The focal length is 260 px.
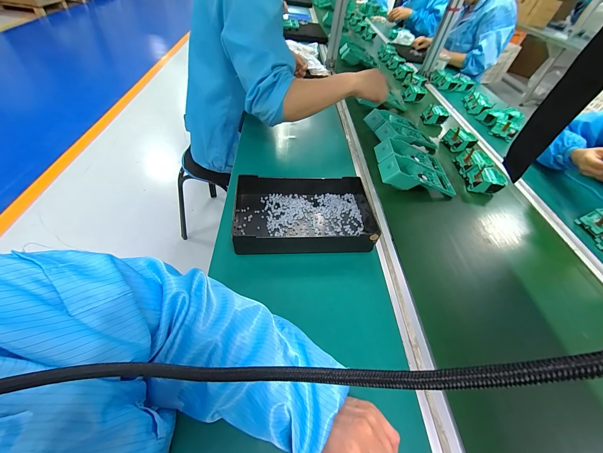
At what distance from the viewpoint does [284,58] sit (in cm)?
57.4

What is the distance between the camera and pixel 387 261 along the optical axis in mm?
478

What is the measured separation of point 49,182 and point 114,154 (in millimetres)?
404

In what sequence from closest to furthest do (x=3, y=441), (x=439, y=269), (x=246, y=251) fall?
(x=3, y=441)
(x=246, y=251)
(x=439, y=269)

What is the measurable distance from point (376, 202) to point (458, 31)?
1351mm

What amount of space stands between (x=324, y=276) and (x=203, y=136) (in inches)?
25.73

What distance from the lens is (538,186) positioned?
800mm

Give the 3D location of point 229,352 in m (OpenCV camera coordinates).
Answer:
(-0.082, 0.143, 0.293)

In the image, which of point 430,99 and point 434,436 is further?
point 430,99

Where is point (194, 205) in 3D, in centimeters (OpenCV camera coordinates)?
(-64.0, -12.7, 153.9)

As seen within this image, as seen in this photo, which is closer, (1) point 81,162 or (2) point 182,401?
(2) point 182,401

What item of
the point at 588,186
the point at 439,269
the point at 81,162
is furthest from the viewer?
the point at 81,162

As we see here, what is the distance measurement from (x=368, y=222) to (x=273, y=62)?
406 millimetres

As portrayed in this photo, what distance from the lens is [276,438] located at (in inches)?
10.50

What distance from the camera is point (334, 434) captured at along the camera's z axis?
248mm

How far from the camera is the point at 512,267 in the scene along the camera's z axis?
850 mm

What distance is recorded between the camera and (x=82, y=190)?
168.2cm

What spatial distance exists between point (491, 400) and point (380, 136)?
2.191 ft

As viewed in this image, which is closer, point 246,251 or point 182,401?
point 182,401

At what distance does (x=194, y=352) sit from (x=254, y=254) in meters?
0.201

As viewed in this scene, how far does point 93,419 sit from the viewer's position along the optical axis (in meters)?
0.175

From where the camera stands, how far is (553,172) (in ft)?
2.534

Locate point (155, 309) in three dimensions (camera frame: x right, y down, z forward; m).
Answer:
(-0.158, 0.089, 0.278)
